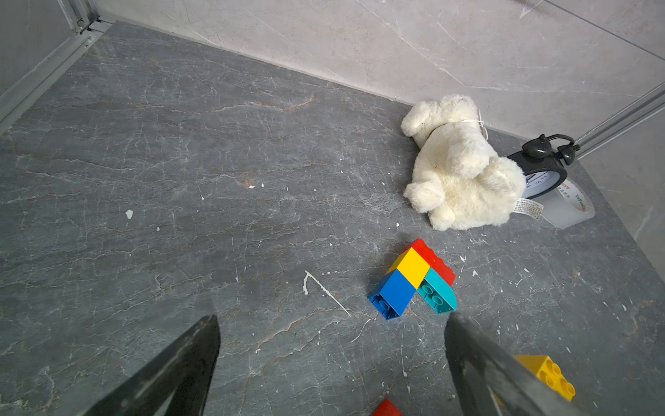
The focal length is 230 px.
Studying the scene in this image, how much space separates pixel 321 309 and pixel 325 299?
0.011m

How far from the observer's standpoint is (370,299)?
28.2 cm

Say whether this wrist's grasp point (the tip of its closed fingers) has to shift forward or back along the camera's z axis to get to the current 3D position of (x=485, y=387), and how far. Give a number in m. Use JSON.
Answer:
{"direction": "back", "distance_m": 0.018}

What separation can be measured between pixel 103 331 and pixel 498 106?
0.776 m

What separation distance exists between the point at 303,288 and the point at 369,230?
0.121 meters

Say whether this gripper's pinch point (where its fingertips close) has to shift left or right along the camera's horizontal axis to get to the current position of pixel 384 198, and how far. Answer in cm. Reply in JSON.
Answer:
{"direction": "right", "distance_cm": 8.3}

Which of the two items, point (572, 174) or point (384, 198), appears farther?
point (572, 174)

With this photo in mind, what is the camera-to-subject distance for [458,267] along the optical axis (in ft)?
1.130

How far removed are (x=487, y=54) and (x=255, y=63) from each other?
46.6cm

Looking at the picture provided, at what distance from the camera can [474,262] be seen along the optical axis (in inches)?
14.12

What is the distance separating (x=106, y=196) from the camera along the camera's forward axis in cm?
25.6

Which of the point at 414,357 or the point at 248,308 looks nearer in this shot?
the point at 248,308

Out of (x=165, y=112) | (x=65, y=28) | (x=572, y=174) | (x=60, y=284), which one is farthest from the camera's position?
(x=572, y=174)

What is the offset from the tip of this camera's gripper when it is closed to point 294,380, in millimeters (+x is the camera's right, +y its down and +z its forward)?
(-36, 113, 129)

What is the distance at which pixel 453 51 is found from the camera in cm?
46.8

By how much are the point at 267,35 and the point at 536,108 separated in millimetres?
647

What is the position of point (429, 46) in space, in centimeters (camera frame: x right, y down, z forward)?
(19.4, -28.2, 46.1)

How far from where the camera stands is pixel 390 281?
26.8cm

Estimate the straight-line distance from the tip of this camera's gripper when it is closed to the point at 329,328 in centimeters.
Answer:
17.9

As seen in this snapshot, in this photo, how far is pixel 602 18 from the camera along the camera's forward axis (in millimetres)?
426

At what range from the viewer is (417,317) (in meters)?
0.289

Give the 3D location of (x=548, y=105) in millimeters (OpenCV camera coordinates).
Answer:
(530, -213, 567)

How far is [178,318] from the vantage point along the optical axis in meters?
0.222

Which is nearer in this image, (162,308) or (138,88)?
(162,308)

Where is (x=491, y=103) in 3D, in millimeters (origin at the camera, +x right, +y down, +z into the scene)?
(386, -215, 563)

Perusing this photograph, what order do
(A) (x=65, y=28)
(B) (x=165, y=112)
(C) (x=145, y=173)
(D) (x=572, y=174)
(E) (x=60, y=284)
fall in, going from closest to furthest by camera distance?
(E) (x=60, y=284), (C) (x=145, y=173), (B) (x=165, y=112), (A) (x=65, y=28), (D) (x=572, y=174)

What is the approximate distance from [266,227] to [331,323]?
130mm
